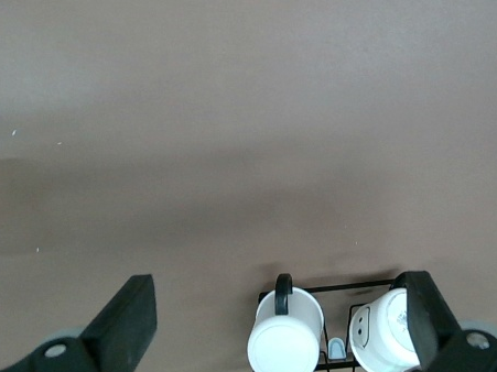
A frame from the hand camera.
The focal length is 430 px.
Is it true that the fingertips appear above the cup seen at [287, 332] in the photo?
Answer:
Yes
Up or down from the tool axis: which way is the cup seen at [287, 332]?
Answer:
Down
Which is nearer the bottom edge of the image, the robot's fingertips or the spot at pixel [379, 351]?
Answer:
The spot at pixel [379, 351]
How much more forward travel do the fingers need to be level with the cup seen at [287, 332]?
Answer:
Approx. 31.8 cm
